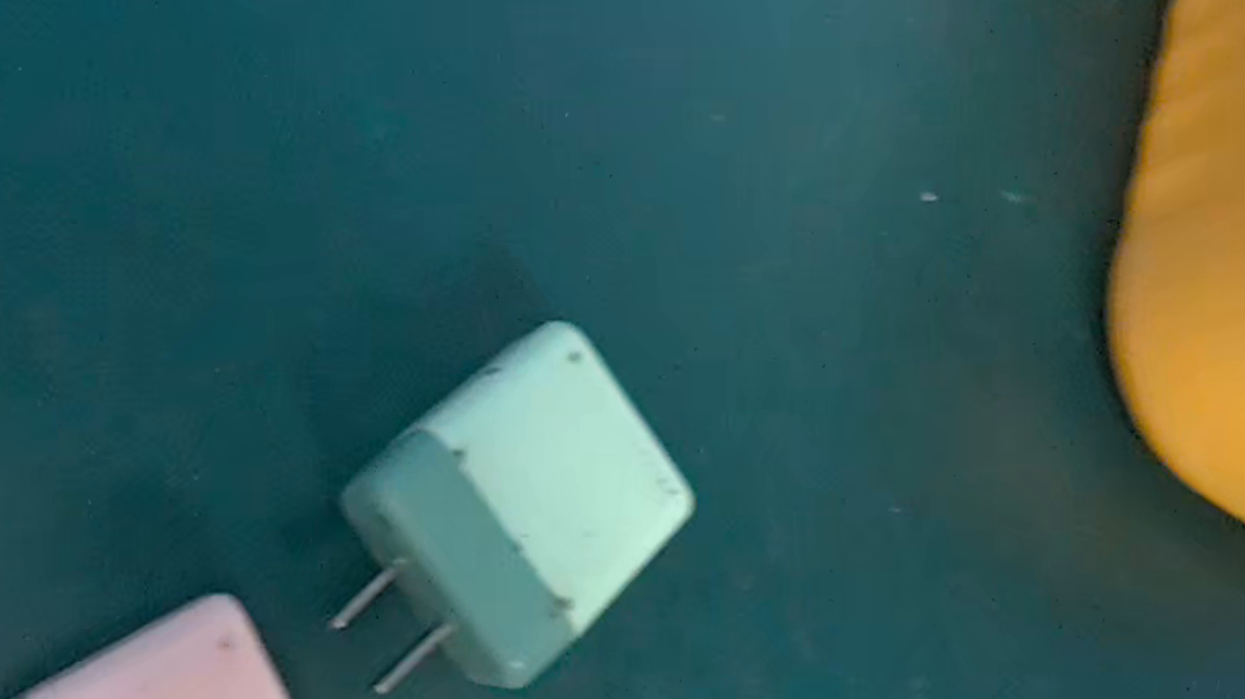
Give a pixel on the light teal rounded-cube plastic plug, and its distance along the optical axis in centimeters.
(520, 495), 18 centimetres
